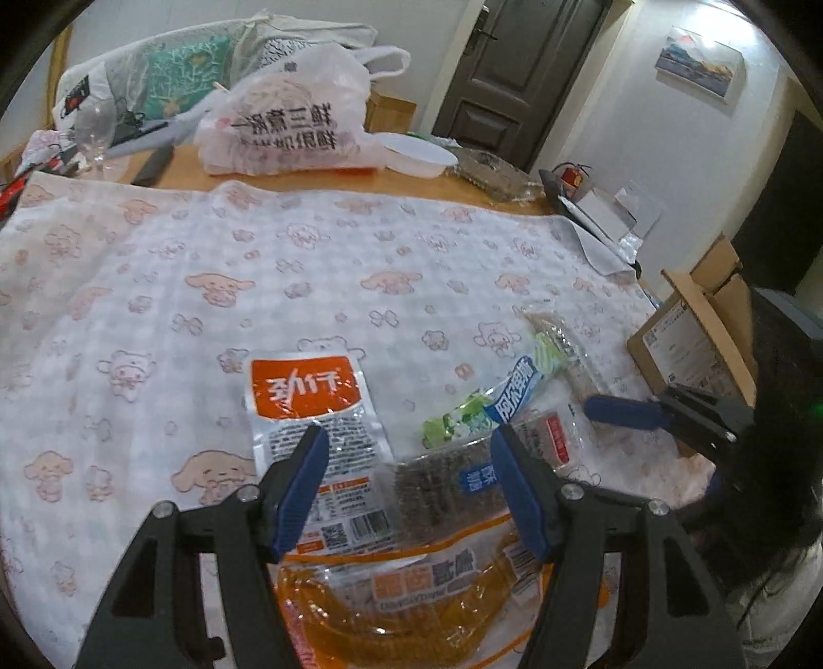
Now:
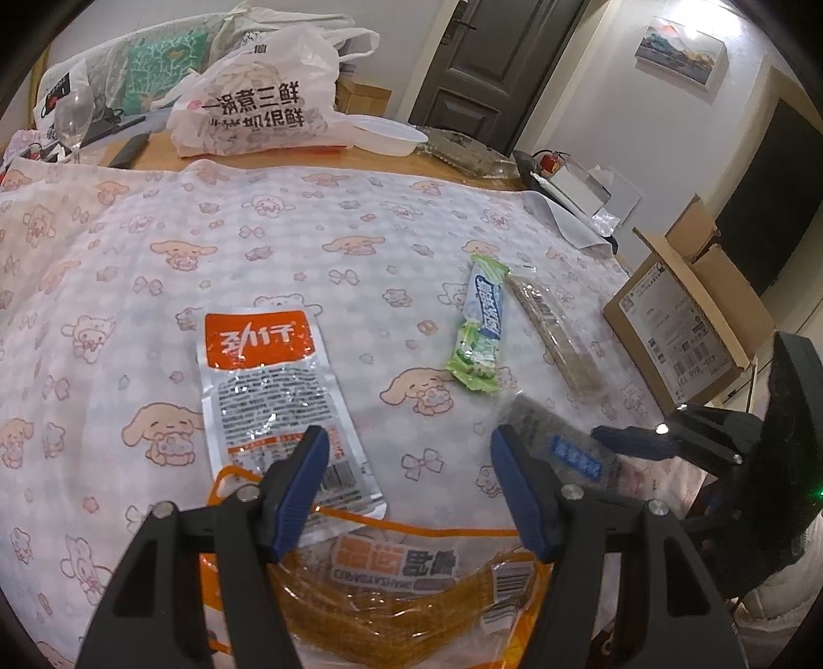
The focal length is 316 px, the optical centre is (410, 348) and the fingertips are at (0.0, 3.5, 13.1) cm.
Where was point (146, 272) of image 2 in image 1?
[184, 309]
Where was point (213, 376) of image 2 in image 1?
[263, 424]
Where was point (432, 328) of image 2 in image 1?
[469, 371]
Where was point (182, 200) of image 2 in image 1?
[215, 228]
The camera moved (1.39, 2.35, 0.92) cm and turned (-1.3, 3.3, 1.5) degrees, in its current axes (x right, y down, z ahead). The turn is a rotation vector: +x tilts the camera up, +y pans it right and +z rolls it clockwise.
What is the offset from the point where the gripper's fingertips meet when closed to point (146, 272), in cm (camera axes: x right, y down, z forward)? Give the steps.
Same point in image 1: (184, 309)
Lens distortion: too large to triangulate
Depth: about 14.6 cm
Right of the camera: about -17.0 cm
Down from the camera: about -4.9 cm
From the fingertips = (right, down, depth) - fingertips = (-17.0, -4.9, 14.6) - (0.0, 3.5, 13.1) = (-17.0, -8.4, 1.5) cm
Would the fingertips close on that exact spot? no
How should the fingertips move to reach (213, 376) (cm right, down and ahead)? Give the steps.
Same point in image 1: (263, 424)
Lens distortion: too large to triangulate
Depth: about 13.0 cm
Right of the camera: about -9.5 cm
Down from the camera: about 1.3 cm
From the fingertips = (right, down, depth) - fingertips = (-9.5, 1.3, 13.0) - (0.0, 3.5, 13.1) = (-9.5, -2.2, -0.1) cm
Would the fingertips close on that exact spot? no
